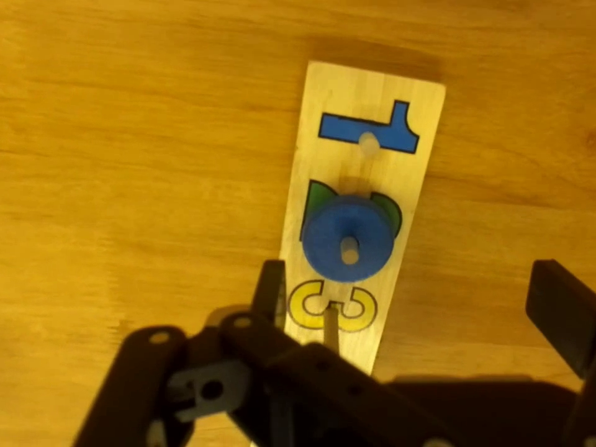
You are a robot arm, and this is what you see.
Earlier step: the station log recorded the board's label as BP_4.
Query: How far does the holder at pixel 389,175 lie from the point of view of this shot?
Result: 18.9 centimetres.
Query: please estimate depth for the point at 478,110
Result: 18.2 centimetres.
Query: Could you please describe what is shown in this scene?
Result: A light wooden board with upright pegs and painted numbers lies on a wooden surface. A round blue piece sits on the middle peg, partly covering a green number, while a blue 1 and a yellow 3 can be seen on either side. Dark gripper parts are visible along the lower and right edges.
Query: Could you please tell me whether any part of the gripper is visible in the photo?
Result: Yes, it is.
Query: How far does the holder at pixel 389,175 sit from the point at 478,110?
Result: 4.4 centimetres.
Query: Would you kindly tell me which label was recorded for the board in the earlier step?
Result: The recorded label was BP_4.
